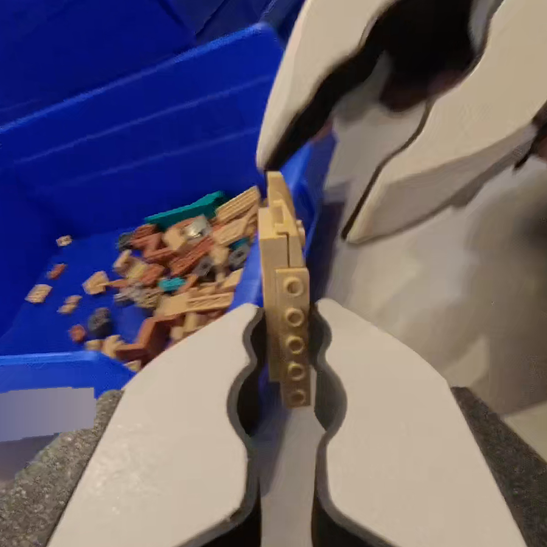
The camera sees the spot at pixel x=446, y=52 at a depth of 0.181m.
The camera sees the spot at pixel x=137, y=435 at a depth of 0.082m.
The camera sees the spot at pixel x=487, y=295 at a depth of 0.228m.
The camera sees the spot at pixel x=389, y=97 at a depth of 0.197m.
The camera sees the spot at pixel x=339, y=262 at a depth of 0.288m.
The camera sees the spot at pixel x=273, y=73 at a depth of 0.298m.
